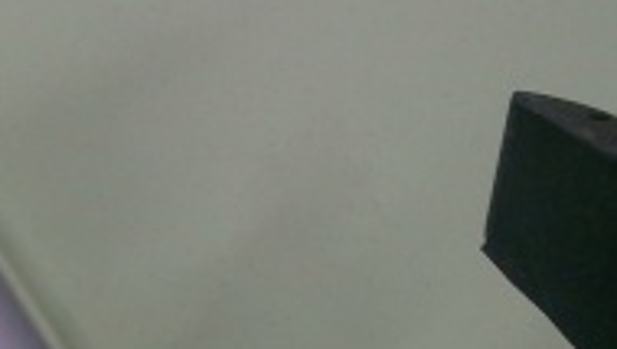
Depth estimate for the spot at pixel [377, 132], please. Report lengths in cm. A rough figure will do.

Seen from the camera, the spot at pixel [377, 132] lies at a depth of 20 centimetres.

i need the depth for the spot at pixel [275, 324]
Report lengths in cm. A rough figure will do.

The spot at pixel [275, 324] appears at a camera distance of 17 centimetres.

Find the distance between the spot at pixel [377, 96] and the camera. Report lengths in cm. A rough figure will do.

The spot at pixel [377, 96] has a depth from the camera of 21 centimetres.

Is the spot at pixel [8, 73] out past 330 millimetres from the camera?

No

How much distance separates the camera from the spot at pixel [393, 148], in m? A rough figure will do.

The spot at pixel [393, 148] is at a depth of 0.20 metres.

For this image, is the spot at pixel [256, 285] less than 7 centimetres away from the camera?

No

